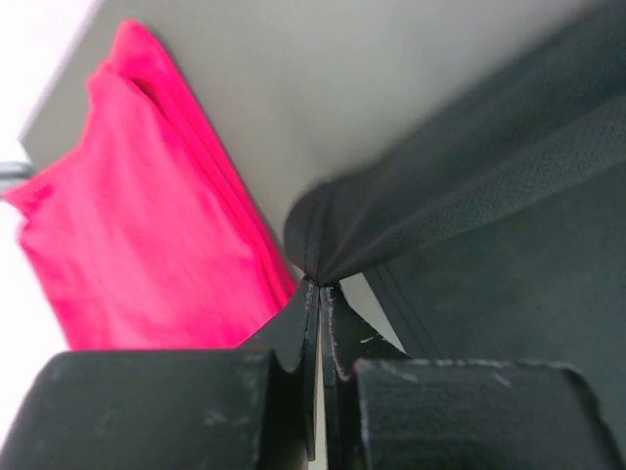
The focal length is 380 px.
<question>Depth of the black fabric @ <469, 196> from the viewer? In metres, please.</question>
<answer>about 0.186m</answer>
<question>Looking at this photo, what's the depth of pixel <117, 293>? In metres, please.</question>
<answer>about 0.306m</answer>
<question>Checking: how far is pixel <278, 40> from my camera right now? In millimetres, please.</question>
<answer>about 219mm</answer>
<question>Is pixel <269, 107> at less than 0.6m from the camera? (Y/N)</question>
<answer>Y</answer>
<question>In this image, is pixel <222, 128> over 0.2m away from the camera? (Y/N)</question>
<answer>Y</answer>
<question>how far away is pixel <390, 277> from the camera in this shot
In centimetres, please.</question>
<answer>about 21.7cm</answer>
